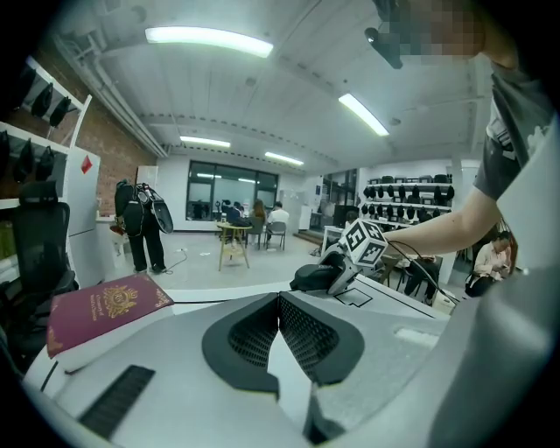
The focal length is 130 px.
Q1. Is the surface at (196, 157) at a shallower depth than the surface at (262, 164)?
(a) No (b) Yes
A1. b

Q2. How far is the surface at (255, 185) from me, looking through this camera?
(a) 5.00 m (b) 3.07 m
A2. a

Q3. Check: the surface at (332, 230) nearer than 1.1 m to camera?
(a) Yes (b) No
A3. b

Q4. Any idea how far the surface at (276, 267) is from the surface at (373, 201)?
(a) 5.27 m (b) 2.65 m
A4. b

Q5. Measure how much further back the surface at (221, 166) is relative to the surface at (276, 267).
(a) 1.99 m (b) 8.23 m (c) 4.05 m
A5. a

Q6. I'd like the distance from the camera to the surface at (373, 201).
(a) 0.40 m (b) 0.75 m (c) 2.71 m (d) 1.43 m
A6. c

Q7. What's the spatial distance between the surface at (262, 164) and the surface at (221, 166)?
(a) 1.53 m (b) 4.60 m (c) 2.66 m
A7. a

